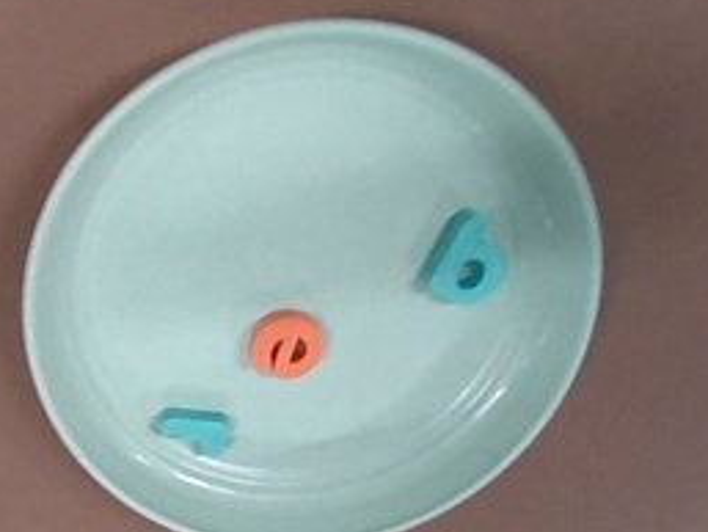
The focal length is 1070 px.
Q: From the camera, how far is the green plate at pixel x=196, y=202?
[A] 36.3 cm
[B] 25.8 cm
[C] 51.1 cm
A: [A] 36.3 cm
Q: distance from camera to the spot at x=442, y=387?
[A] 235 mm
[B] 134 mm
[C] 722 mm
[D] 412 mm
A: [D] 412 mm
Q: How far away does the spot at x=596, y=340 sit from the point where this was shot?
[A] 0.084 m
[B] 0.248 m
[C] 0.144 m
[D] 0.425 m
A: [D] 0.425 m
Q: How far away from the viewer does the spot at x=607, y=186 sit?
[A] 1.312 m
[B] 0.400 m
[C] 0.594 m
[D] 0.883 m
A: [B] 0.400 m
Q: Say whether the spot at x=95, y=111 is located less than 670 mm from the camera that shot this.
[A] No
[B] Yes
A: [B] Yes
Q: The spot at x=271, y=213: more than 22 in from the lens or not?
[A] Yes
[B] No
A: [B] No
